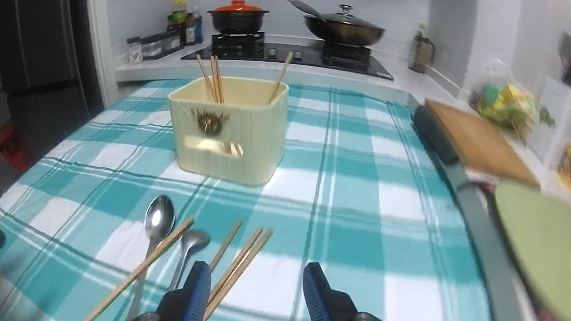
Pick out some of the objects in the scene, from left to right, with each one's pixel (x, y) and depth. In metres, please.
- seasoning jar: [134, 45], 0.821 m
- seasoning jar: [151, 46], 0.880 m
- metal spoon: [192, 241], 0.295 m
- black gas stove: [355, 59], 0.843 m

